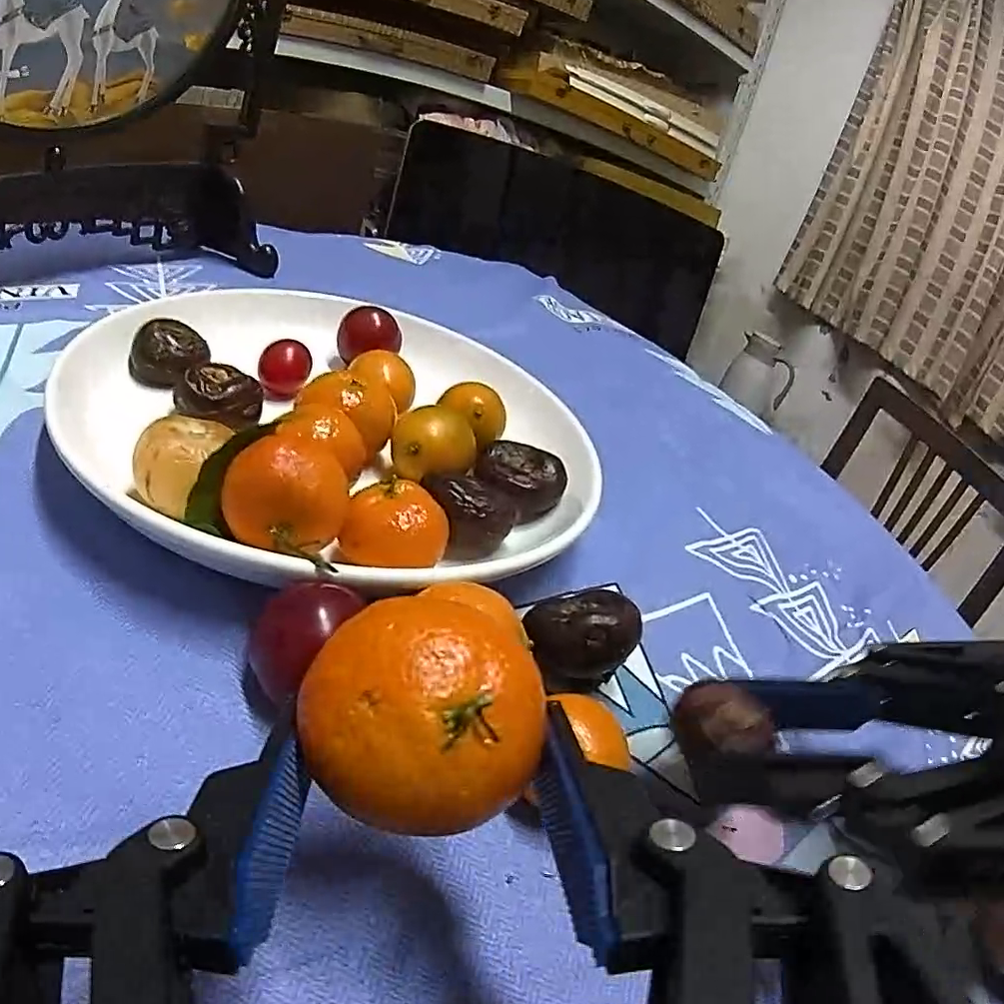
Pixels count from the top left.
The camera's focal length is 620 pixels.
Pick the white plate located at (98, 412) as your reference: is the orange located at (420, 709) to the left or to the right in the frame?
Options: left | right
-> right
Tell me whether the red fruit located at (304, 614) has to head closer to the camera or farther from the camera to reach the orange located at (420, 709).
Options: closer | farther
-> closer
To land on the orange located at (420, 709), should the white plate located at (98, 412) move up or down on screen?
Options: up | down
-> down
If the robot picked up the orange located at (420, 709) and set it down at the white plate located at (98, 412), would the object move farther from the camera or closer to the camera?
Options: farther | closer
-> farther
